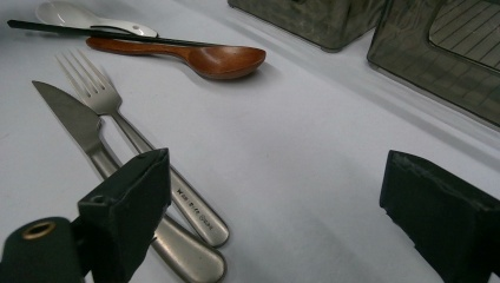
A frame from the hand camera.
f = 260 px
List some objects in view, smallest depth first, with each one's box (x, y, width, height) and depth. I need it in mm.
- silver metal knife: [32, 81, 194, 202], 116 mm
- transparent gray plastic bin: [368, 0, 132, 130], 167 mm
- brown wooden spoon: [86, 38, 181, 41], 196 mm
- silver metal fork: [57, 51, 172, 197], 204 mm
- white spoon: [35, 1, 123, 36], 267 mm

